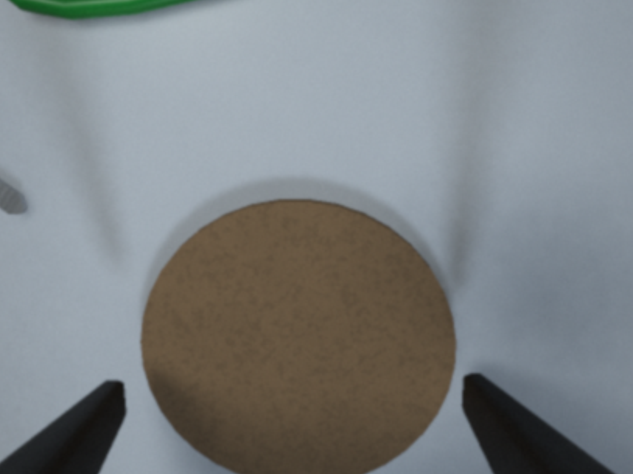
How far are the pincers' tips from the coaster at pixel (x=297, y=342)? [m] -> 0.018 m.
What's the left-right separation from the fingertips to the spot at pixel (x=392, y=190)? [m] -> Right by 0.030 m.
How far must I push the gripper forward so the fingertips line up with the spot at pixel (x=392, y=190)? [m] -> 0.016 m.
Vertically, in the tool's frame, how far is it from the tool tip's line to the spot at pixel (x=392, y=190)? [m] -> Up by 0.058 m.
